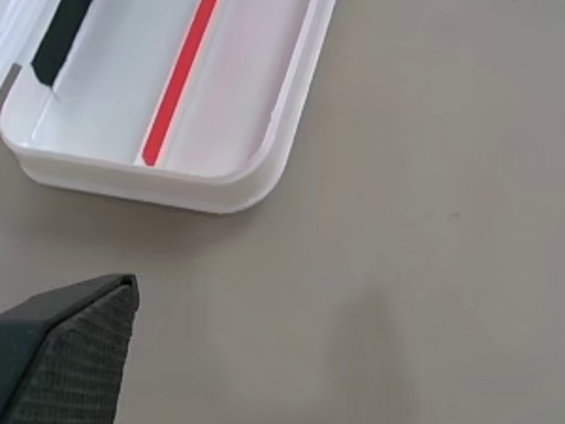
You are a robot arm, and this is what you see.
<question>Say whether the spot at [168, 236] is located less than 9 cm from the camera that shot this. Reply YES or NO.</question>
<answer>NO</answer>
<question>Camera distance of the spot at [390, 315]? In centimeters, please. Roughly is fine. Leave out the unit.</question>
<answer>20</answer>
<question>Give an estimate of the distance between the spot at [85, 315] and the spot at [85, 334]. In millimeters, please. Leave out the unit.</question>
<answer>2</answer>
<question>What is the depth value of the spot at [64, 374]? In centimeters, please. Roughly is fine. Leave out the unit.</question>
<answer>8</answer>
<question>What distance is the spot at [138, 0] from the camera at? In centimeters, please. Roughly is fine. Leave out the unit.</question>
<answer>27</answer>
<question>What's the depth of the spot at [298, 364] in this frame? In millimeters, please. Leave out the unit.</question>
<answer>198</answer>
